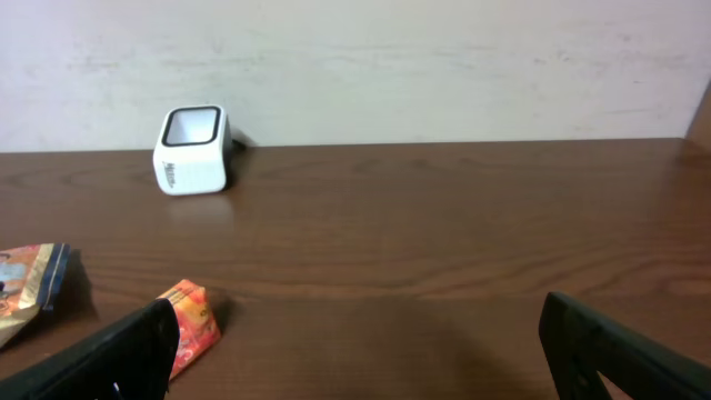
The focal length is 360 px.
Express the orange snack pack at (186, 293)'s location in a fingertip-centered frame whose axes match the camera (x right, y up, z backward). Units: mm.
(-118, -33, -160)
